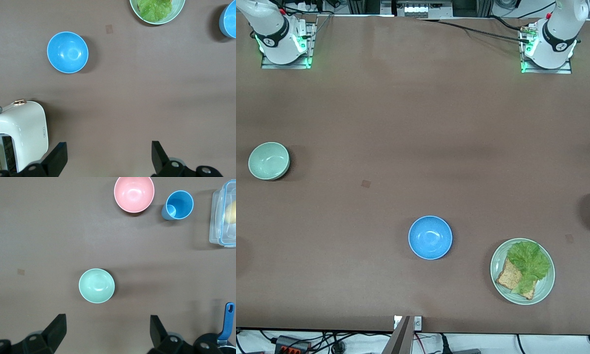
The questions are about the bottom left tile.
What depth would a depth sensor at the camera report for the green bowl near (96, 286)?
Approximately 22.7 in
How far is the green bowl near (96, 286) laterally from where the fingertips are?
3.0 in left
